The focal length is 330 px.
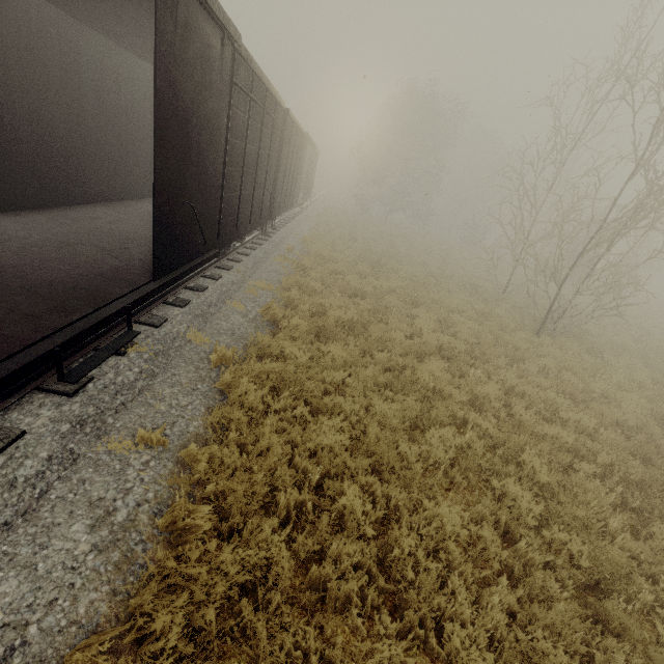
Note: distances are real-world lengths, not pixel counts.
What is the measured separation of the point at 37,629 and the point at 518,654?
377 cm

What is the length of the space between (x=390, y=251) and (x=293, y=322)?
15225 millimetres

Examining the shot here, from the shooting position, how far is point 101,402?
163 inches

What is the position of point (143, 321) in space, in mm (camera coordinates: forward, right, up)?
(5945, -3372, 195)

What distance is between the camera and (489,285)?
18250 millimetres

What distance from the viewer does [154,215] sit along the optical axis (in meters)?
4.21

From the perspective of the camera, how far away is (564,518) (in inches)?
172

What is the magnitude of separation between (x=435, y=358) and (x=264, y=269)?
249 inches

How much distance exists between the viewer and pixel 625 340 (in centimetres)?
1359

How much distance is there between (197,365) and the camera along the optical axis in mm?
5477

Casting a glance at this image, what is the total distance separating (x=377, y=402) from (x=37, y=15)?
342 inches

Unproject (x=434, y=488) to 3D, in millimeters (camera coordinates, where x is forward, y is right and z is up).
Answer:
(4418, 1360, -2078)

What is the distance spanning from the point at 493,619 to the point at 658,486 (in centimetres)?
435

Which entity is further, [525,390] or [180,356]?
[525,390]

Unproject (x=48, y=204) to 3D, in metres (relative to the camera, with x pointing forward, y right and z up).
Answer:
(6.61, -5.65, 2.53)

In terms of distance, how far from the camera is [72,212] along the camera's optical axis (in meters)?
6.76

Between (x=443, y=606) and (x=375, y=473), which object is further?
(x=375, y=473)

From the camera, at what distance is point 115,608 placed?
263cm

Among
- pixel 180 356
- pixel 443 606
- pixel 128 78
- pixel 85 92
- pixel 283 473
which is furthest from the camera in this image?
pixel 128 78

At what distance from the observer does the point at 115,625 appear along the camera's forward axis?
2568mm

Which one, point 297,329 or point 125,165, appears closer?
point 297,329

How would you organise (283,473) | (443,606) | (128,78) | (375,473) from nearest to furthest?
1. (443,606)
2. (283,473)
3. (375,473)
4. (128,78)

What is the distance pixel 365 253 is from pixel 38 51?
558 inches
